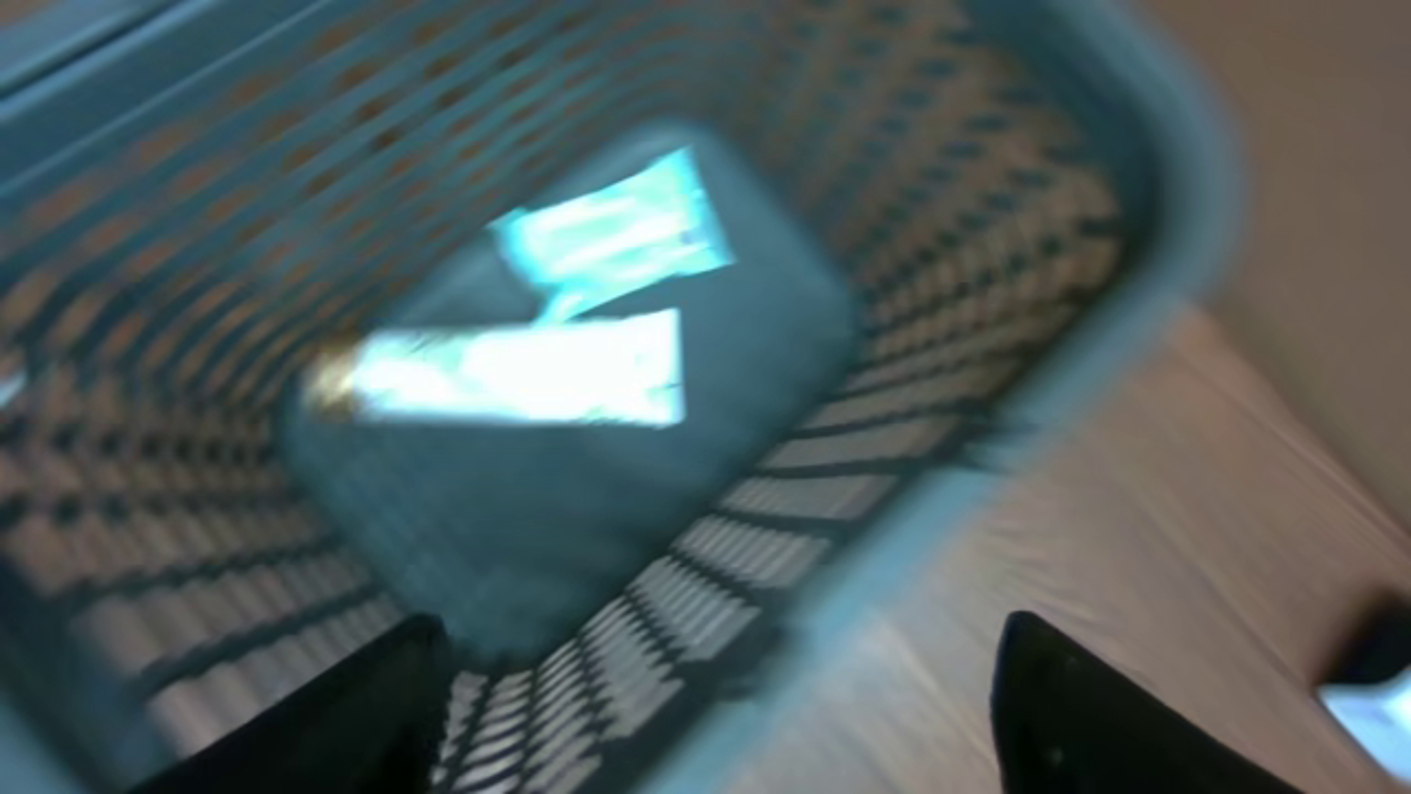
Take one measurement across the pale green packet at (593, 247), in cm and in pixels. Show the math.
Real size: about 13.6 cm
Edge pixels: (520, 274), (709, 205)
Apparent size = sqrt((709 - 520)^2 + (274 - 205)^2) = 201 px
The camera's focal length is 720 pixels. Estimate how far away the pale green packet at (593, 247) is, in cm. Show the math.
Distance from the camera = focal length * real size / apparent size = 720 * 13.6 / 201 = 48.7 cm
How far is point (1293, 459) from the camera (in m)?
0.58
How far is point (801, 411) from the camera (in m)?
0.48
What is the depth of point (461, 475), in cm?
44.5
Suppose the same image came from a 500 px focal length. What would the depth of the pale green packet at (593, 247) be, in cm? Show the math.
Distance from the camera = focal length * real size / apparent size = 500 * 13.6 / 201 = 33.8 cm
